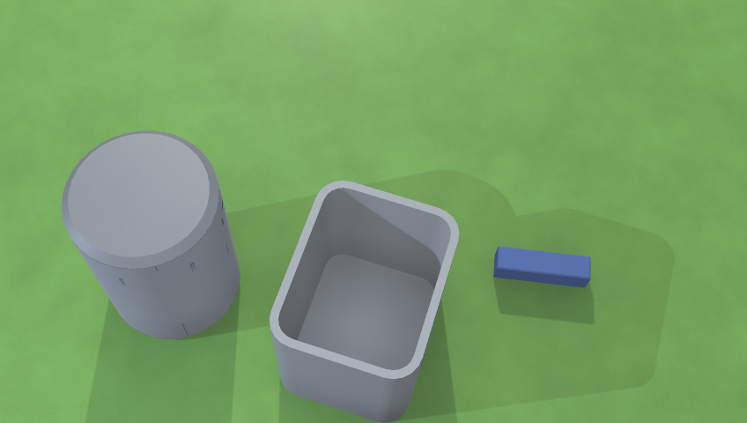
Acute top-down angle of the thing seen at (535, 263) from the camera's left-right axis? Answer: 6°.
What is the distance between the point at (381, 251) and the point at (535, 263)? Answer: 90 millimetres.
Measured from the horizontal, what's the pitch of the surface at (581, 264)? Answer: 0°.
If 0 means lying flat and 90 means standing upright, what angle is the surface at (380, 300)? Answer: 0°.
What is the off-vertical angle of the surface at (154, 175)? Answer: 90°.
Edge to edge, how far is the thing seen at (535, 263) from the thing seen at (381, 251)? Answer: 33 millimetres.
